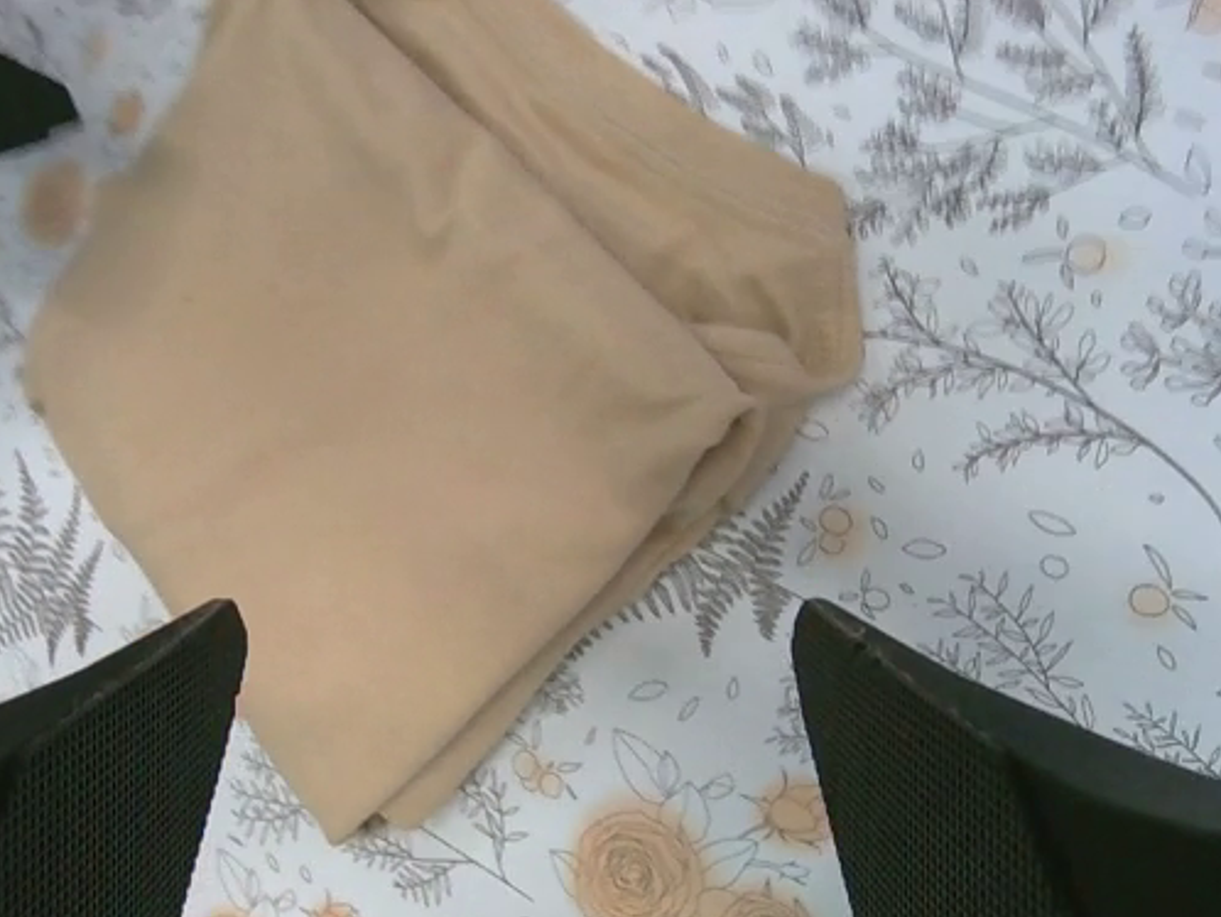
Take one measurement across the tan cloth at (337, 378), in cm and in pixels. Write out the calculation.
True span ≈ 23.7 cm
Opposite edges: (160, 587), (609, 58)
Apparent span = √((609 − 160)² + (587 − 58)²) = 694 px
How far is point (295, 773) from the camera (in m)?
0.31
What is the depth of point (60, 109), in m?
0.28
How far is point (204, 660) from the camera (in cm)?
12.9
